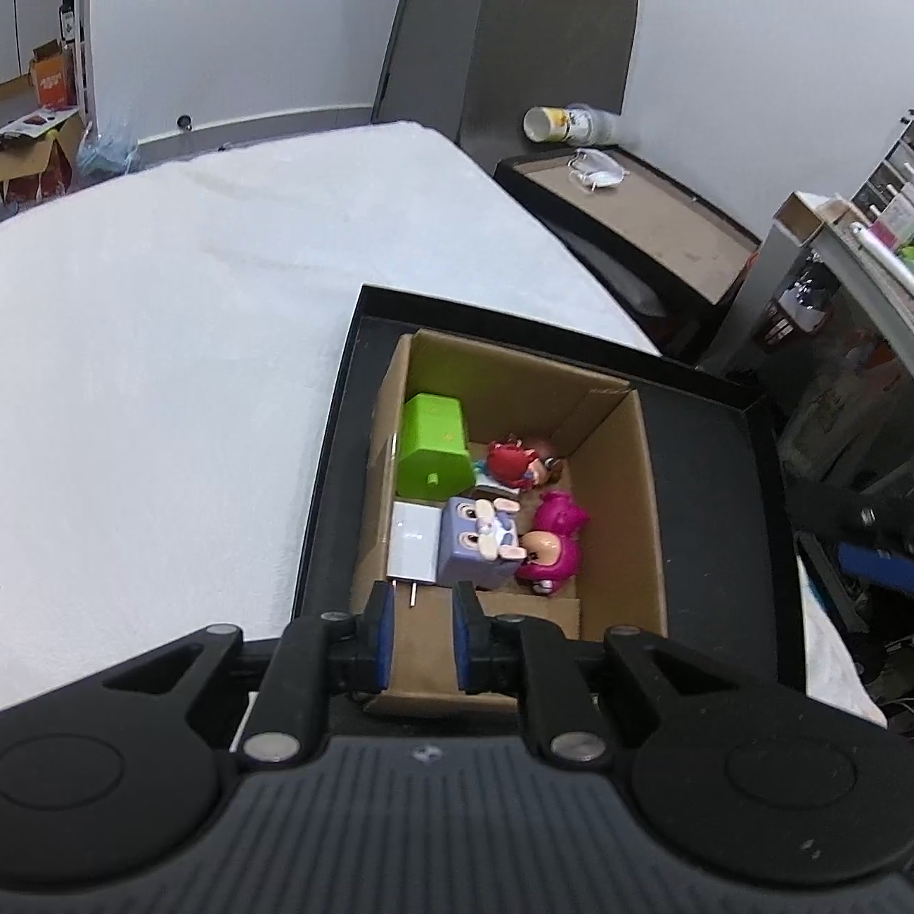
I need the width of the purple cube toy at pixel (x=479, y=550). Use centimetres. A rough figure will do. The width across the purple cube toy at pixel (x=479, y=550) works out to 5cm.
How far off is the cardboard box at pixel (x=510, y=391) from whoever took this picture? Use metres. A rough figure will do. Measured from the camera, the cardboard box at pixel (x=510, y=391) is 0.32m away.
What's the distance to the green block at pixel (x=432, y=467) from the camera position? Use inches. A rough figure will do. Measured from the camera, the green block at pixel (x=432, y=467) is 12in away.
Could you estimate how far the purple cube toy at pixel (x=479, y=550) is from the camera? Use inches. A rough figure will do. The estimated depth of the purple cube toy at pixel (x=479, y=550) from the camera is 11in.
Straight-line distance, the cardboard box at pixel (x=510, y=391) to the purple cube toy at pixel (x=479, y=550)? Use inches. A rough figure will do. From the cardboard box at pixel (x=510, y=391) to the purple cube toy at pixel (x=479, y=550) it is 4in.
